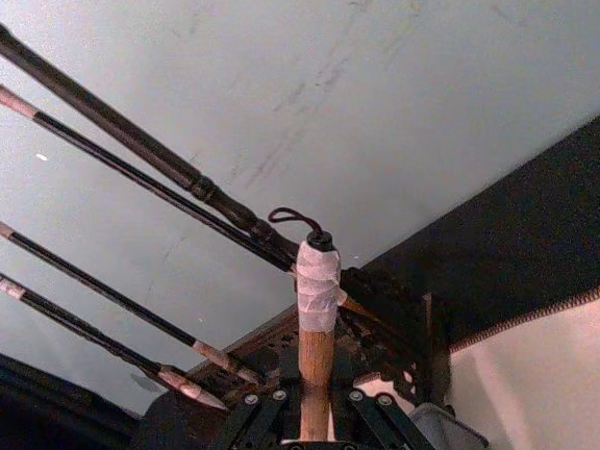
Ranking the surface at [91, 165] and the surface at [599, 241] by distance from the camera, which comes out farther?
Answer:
The surface at [91, 165].
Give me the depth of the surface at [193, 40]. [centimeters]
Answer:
Approx. 33.6 cm.
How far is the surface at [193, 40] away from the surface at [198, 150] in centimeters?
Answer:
Approx. 10.9 cm.
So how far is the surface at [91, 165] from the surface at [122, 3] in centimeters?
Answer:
Approx. 19.4 cm.
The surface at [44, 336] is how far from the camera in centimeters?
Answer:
Approx. 79.2 cm.
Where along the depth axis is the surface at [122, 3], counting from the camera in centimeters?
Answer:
Approx. 32.8 cm.
